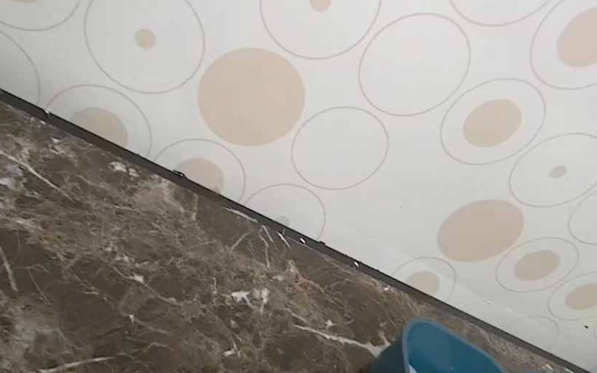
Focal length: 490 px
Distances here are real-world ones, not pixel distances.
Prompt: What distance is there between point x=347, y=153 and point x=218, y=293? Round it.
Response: roughly 20 cm

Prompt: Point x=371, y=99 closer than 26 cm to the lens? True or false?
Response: false

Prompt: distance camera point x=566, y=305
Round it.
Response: roughly 72 cm

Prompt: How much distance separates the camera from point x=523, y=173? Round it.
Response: roughly 56 cm

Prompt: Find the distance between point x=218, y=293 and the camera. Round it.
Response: roughly 43 cm

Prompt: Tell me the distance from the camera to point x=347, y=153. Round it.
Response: roughly 53 cm

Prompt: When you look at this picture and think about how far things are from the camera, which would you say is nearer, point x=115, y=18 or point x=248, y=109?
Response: point x=115, y=18

